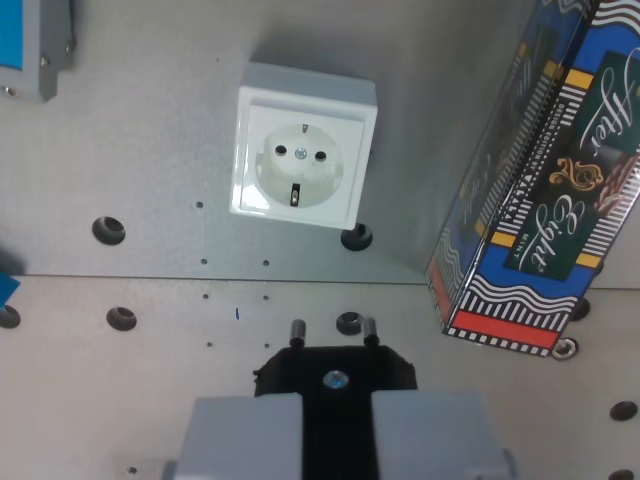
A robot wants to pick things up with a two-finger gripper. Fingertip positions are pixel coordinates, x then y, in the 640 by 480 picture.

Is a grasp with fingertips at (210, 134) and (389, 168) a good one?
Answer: Yes

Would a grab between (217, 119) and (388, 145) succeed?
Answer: Yes

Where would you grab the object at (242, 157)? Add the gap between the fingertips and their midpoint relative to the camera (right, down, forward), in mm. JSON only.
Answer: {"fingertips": [[217, 128], [385, 155]], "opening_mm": 82, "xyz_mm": [-8, -50, 297]}

